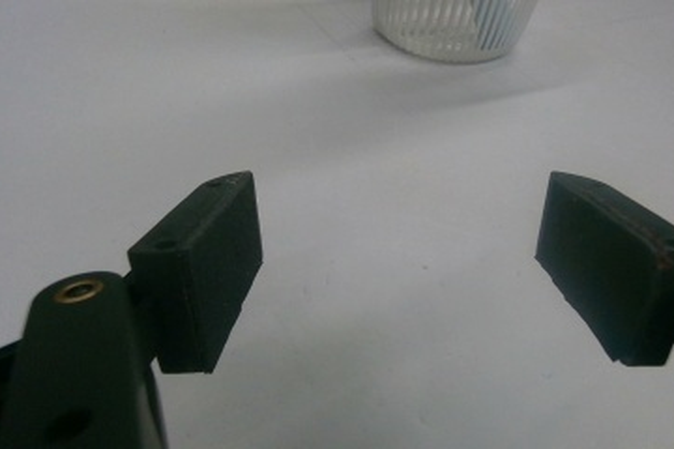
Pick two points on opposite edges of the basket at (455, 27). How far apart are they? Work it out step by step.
True size ≈ 11.5 cm
Edges: (375, 31), (523, 31)
Apparent size = 523 − 375 = 148 px
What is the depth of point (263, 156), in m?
0.21
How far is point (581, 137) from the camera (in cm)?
26.8
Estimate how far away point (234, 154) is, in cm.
20.4
